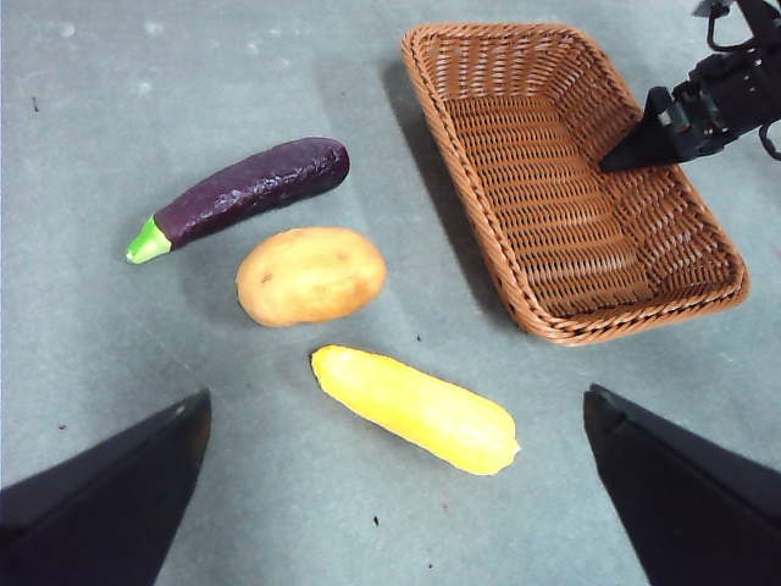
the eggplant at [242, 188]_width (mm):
37
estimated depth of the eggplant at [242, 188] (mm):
380
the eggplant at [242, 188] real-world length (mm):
158
